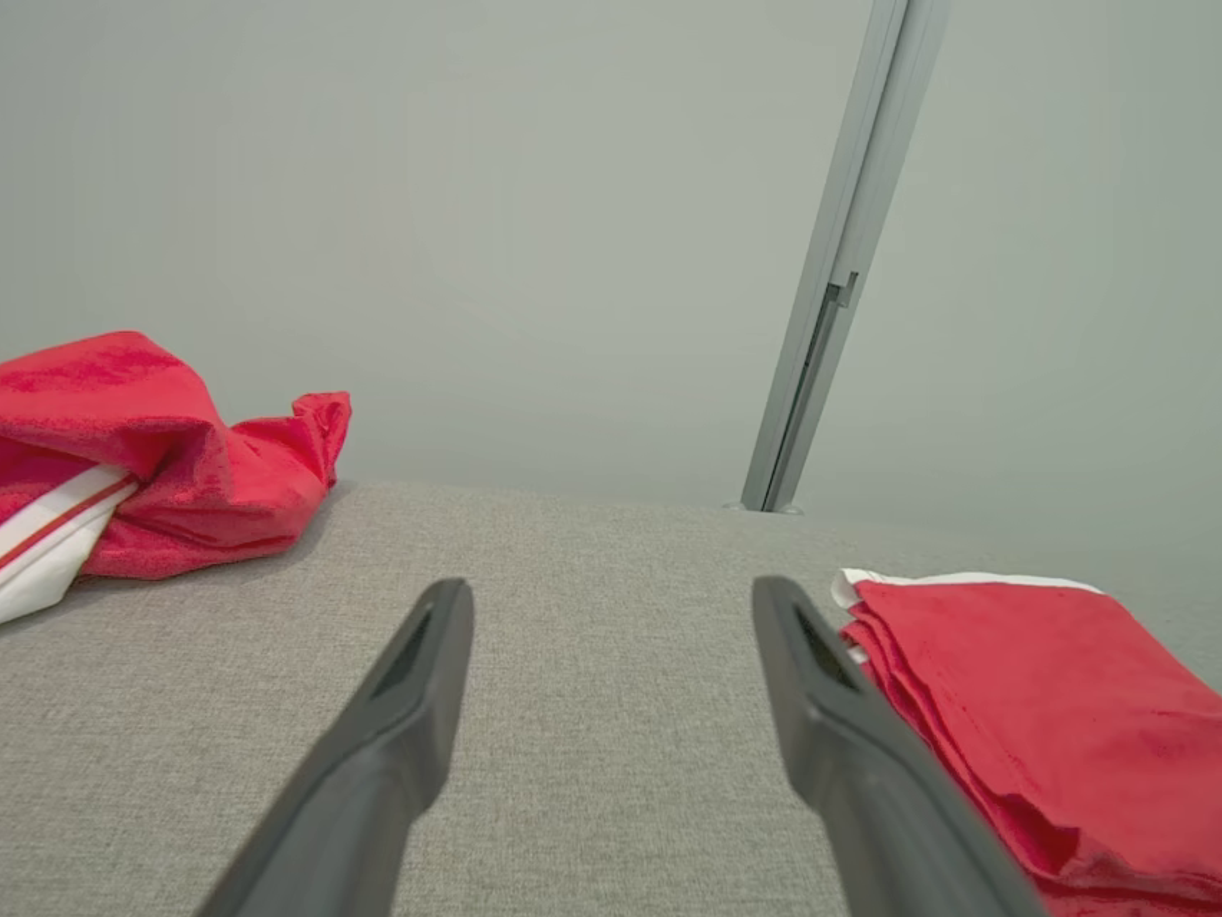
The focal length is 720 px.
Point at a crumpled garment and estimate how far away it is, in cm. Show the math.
Pixel: (55, 475)
Edge pixels: (46, 351), (109, 576)
Size in pixels = √((109 − 46)² + (576 − 351)²) = 234 px
Actual size ≈ 9.5 cm
Depth = focal length × actual size / size in pixels = 720 × 9.5 / 234 = 29.2 cm
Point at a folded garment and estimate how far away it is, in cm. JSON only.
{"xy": [1090, 748], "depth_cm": 24.8}
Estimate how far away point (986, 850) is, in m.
0.062
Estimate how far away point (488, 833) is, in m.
0.221
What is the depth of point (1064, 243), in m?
0.708
